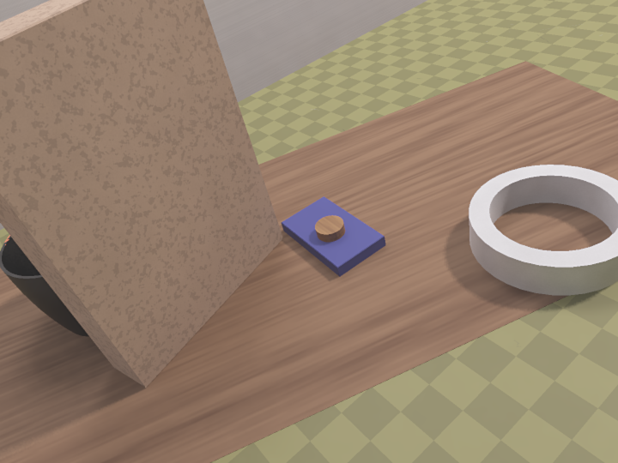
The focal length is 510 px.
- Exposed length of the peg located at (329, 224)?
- 0.3 inches.
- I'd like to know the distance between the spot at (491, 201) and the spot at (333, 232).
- 4.3 inches.
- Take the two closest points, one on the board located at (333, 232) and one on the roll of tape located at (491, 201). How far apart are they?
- 2.3 inches.
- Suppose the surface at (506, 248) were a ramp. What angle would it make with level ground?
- 0°.
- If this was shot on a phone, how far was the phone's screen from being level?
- 51°.
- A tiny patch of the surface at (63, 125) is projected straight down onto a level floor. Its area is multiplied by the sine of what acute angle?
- 0°.
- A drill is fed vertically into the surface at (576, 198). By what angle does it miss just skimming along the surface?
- 0°.
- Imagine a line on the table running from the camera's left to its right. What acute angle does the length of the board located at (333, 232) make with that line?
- 55°.
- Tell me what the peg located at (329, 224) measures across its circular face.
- 0.8 inches.
